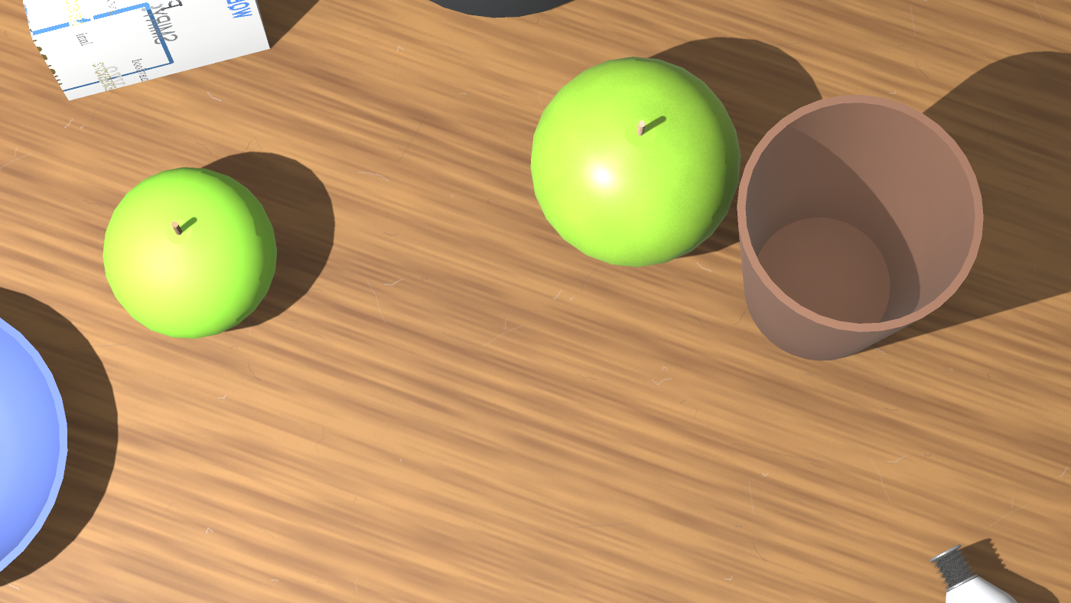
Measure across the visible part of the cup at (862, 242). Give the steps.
Real size ≈ 9.0 cm
Opposite edges: (849, 95), (872, 344)
Size in pixels = √((872 − 849)² + (344 − 95)²) = 250 px
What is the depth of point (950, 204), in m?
0.81
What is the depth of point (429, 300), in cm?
89.1
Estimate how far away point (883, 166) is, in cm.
84.0
